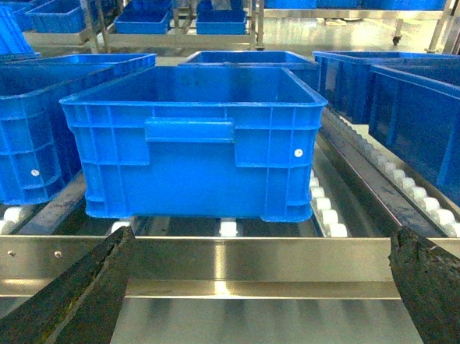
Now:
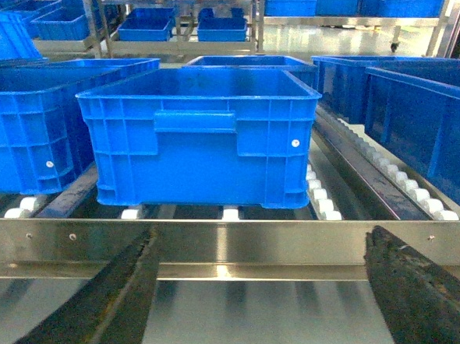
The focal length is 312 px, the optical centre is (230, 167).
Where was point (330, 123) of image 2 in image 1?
[333, 123]
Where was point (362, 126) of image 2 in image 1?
[366, 126]
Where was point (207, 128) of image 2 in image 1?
[202, 137]
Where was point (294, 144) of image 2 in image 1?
[297, 154]
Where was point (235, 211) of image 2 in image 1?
[233, 224]
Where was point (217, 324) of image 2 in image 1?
[215, 334]
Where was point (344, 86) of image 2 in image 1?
[347, 84]
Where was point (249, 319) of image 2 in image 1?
[248, 328]
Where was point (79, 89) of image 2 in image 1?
[67, 92]
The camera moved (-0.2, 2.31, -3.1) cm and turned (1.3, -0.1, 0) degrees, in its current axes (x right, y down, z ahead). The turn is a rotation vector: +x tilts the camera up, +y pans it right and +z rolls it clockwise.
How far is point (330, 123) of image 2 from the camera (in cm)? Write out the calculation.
Same point in image 1: (333, 123)
Lens distortion: small
With the camera's turn undone = (333, 123) rotated by (-1.3, 0.1, 0) degrees = (333, 130)
Shift in y = 130 − 123 = 7 px, too small to triangulate
Depth by eye ≈ 91.2 cm
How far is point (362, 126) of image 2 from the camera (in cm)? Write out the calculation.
Same point in image 1: (366, 126)
Lens distortion: small
With the camera's turn undone = (366, 126) rotated by (-1.3, 0.1, 0) degrees = (366, 133)
Shift in y = 133 − 126 = 7 px, too small to triangulate
Depth by eye ≈ 94.8 cm
